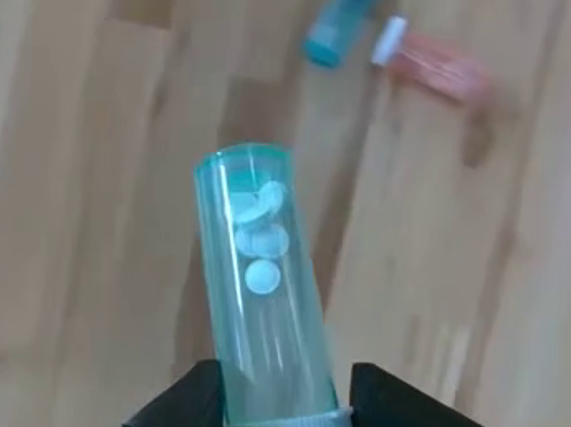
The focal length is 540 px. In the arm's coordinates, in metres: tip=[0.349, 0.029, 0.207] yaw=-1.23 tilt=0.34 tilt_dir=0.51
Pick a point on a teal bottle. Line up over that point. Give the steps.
Teal bottle: at (260, 292)
Going straight down, the gripper lands at: (296, 389)
Gap right in the picture: about -0.007 m
Gap up in the picture: about 0.019 m
Picture right, in the arm's axes = (cos(yaw), sin(yaw)) = (cos(-1.23), sin(-1.23)) = (0.334, -0.942)
Picture up, in the arm's axes = (-sin(yaw), cos(yaw)) = (0.942, 0.334)
Move = gap right * picture right + gap up * picture up = -0.007 * (0.334, -0.942) + 0.019 * (0.942, 0.334) = (0.016, 0.013) m
Target = tip + move = (0.349, 0.029) + (0.016, 0.013) = (0.365, 0.042) m
Length of the move = sqrt(0.016^2 + 0.013^2) = 0.021 m
Lined up already (within 0.02 m)? 0.021 >= 0.02, so no
